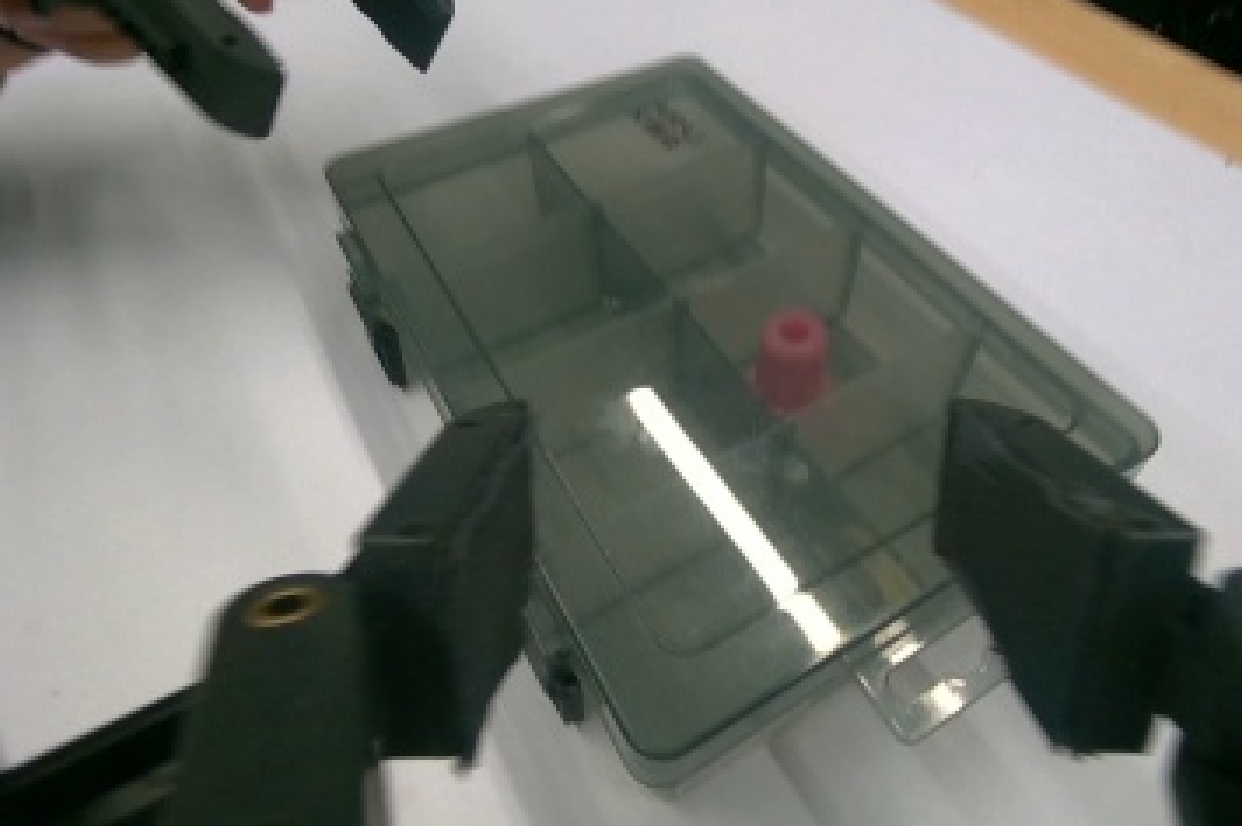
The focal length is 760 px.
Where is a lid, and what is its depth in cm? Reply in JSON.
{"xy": [638, 271], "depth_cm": 21.8}
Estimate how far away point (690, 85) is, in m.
0.26
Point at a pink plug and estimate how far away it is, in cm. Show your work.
Position in the image: (792, 341)
Opposite edges: (759, 359), (825, 365)
Apparent size = sqrt((825 - 759)**2 + (365 - 359)**2) = 66 px
Physical size ~ 1.7 cm
Distance = focal length * physical size / apparent size = 760 * 1.7 / 66 = 19.6 cm
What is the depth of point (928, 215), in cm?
28.5
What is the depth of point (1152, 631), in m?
0.07
